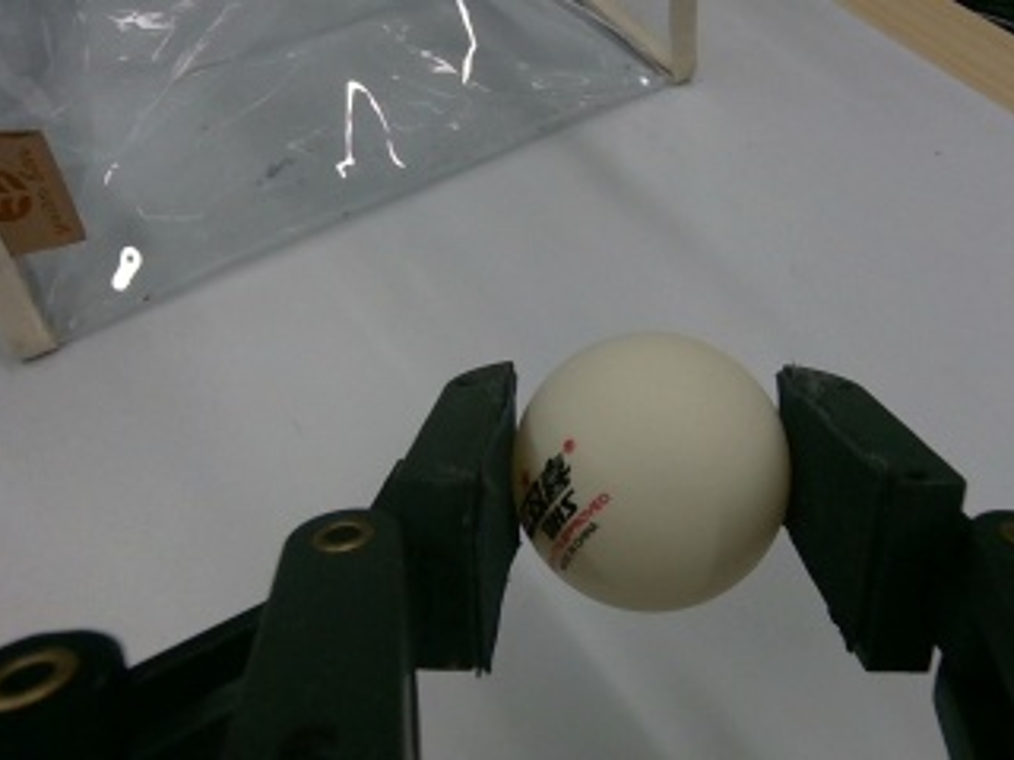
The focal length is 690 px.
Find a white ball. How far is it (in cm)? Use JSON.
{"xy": [651, 470], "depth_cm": 7.3}
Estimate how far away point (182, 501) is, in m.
0.170
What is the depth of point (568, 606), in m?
0.162
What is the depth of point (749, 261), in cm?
22.7
